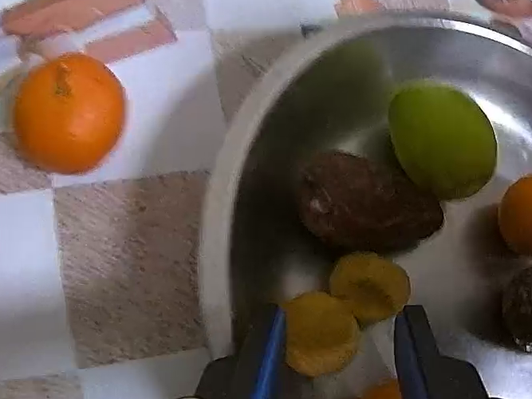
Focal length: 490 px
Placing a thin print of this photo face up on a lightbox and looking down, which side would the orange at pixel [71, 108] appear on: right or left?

left

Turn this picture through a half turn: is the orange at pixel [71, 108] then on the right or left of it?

right

